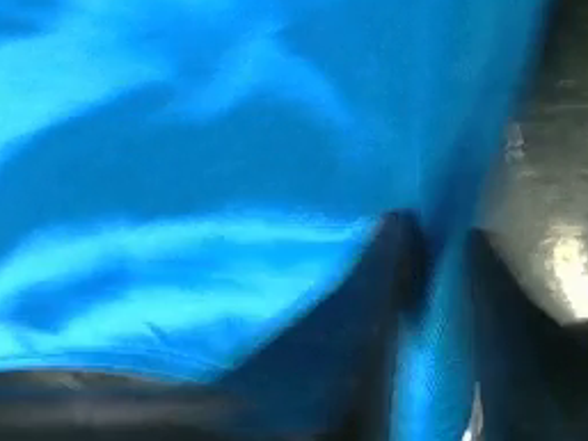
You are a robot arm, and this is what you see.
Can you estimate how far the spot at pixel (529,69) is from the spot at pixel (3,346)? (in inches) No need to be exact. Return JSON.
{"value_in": 8}
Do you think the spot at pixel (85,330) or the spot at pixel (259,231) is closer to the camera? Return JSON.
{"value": "spot at pixel (259,231)"}
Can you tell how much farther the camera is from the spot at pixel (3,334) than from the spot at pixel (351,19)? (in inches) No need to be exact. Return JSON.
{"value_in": 4}
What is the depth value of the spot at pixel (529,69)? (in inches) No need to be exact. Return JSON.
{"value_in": 7}
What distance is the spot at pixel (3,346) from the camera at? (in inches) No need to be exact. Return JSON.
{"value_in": 11}
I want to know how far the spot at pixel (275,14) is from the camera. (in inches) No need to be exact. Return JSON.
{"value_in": 7}
